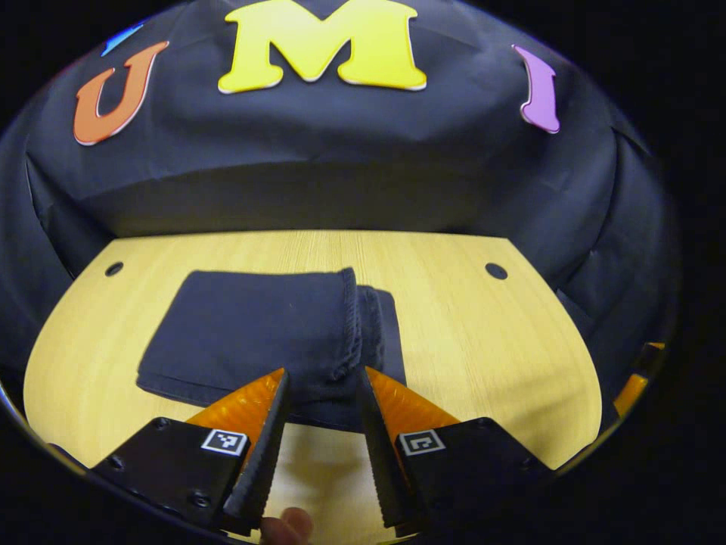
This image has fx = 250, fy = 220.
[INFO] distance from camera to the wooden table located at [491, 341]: 30.5cm
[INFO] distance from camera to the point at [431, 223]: 45.8cm
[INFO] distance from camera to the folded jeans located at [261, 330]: 26.5cm
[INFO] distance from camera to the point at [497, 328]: 32.3cm
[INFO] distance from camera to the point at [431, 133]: 30.7cm
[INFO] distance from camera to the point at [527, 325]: 33.3cm
